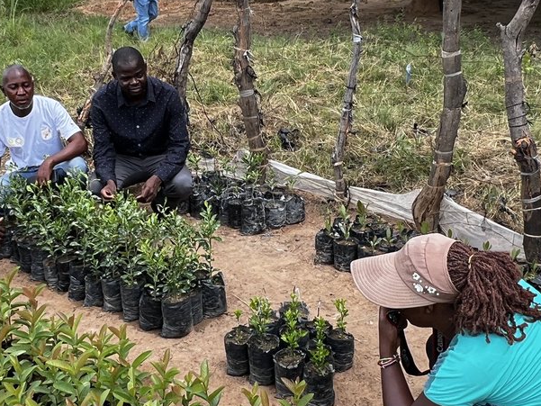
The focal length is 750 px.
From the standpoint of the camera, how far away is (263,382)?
3449 mm

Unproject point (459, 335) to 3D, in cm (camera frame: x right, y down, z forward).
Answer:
(55, 38, 218)

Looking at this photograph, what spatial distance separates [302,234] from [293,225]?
16cm

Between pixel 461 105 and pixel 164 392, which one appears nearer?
pixel 164 392

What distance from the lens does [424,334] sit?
3839mm

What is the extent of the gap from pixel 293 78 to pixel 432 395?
5.43m

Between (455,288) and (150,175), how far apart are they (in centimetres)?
337

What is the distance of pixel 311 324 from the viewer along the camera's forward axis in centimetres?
360

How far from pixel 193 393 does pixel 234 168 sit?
3014mm

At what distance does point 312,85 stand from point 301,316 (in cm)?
368

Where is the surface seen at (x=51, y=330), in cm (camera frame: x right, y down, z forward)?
(-89, 52, 301)

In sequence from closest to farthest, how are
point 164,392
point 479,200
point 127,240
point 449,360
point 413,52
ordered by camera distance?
point 449,360 < point 164,392 < point 127,240 < point 479,200 < point 413,52

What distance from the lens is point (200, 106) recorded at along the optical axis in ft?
22.5

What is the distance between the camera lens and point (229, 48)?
28.5ft

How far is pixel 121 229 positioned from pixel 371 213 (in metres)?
1.72

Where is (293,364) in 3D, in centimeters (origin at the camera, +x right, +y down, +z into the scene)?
(10, 72, 333)

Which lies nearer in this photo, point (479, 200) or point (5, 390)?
point (5, 390)

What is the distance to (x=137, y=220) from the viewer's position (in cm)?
407

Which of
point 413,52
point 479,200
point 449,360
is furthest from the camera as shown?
point 413,52

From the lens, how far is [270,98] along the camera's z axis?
6853 mm

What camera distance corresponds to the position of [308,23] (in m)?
11.1

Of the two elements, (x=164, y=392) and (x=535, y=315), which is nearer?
(x=535, y=315)

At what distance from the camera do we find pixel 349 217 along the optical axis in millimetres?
4778
